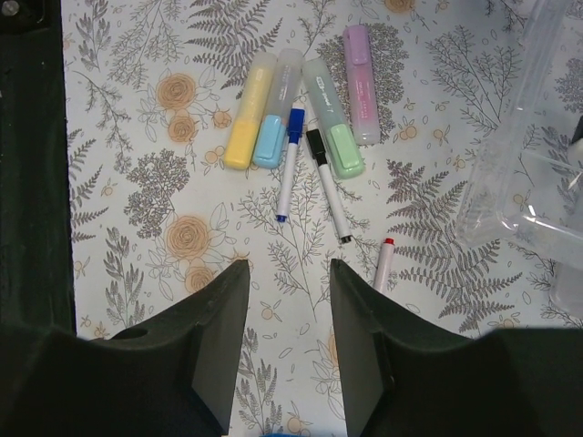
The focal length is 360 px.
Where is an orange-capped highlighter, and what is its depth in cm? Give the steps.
Location: (258, 84)
Opposite edges: (239, 107), (263, 114)
Size in pixels = √((263 - 239)² + (114 - 107)²) = 25 px
Physical size ≈ 2.2 cm
Distance from the camera = focal length · physical size / size in pixels = 360 · 2.2 / 25 = 31.7 cm
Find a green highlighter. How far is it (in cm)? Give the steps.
Location: (344, 154)
Opposite edges: (319, 122), (344, 114)
Size in pixels = √((344 - 319)² + (122 - 114)²) = 26 px
Physical size ≈ 2.3 cm
Distance from the camera = focal length · physical size / size in pixels = 360 · 2.3 / 26 = 31.8 cm
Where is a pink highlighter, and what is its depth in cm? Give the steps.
Location: (357, 49)
Opposite edges: (348, 86), (373, 83)
Size in pixels = √((373 - 348)² + (86 - 83)²) = 25 px
Physical size ≈ 2.3 cm
Distance from the camera = focal length · physical size / size in pixels = 360 · 2.3 / 25 = 33.1 cm
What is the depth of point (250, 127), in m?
0.319
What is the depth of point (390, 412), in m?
0.064
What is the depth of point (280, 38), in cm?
35.4
